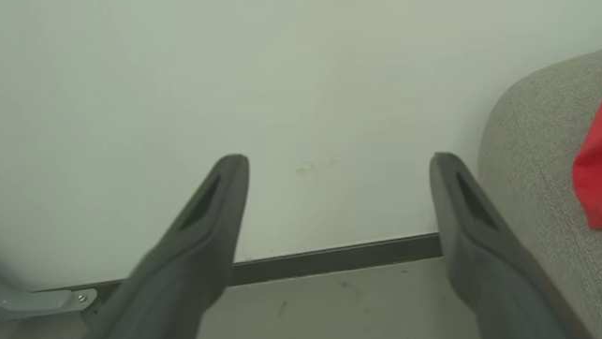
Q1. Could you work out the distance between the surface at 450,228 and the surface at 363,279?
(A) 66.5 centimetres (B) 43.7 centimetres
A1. (A)

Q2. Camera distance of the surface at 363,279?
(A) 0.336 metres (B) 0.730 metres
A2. (B)

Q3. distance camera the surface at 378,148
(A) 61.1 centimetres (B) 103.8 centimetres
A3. (A)

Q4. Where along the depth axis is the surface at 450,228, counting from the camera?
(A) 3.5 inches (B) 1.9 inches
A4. (A)

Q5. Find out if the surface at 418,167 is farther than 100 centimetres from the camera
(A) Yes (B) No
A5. (B)

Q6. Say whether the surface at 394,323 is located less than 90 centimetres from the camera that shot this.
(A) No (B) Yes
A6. (B)

